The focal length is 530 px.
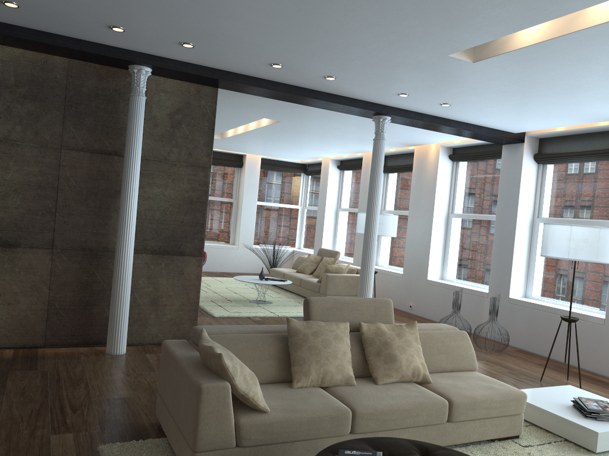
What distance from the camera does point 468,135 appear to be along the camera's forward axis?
7349 mm

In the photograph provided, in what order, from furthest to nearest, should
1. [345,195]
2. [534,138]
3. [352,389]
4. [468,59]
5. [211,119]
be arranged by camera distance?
[345,195], [534,138], [211,119], [468,59], [352,389]

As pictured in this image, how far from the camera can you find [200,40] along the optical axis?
15.1 ft

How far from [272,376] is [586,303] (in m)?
5.05

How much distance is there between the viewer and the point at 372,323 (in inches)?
161

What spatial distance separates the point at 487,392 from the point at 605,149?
4.33 meters

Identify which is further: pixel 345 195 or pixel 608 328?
pixel 345 195

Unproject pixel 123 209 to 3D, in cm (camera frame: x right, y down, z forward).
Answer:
(-181, -19, 527)

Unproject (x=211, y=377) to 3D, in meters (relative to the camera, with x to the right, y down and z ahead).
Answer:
(-0.53, 0.85, 2.99)

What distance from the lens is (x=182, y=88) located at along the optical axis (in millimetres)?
5739

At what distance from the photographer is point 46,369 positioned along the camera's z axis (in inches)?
183

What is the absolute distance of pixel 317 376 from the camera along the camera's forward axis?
360 cm

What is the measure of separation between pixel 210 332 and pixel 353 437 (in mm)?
1176

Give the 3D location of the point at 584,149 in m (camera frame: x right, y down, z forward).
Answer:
(3.69, -1.03, 6.95)

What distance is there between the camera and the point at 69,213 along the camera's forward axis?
17.4 feet

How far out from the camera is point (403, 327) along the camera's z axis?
415 centimetres

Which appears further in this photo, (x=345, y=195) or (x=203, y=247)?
(x=345, y=195)

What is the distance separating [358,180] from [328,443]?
9202 millimetres

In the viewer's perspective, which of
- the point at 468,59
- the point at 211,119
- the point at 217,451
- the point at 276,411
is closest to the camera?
the point at 217,451

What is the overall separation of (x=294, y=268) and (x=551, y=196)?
228 inches

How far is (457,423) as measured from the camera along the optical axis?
12.1 feet

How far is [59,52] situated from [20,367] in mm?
2926
